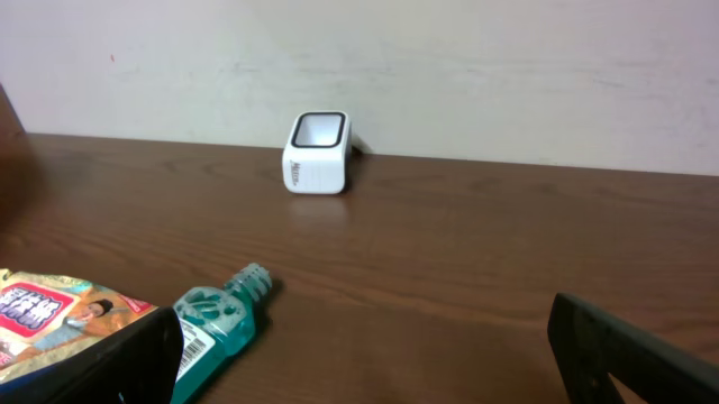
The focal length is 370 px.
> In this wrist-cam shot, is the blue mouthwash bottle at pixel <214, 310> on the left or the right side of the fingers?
left
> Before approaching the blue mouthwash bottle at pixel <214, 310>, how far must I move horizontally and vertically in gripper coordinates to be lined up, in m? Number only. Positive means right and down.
(-0.112, 0.124)
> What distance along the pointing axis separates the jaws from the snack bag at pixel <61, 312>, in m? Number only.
0.156
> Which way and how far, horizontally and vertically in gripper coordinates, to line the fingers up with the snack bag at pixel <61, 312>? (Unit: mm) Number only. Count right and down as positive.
(-242, 135)
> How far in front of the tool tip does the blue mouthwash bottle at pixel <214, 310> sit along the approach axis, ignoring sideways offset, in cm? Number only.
14.9
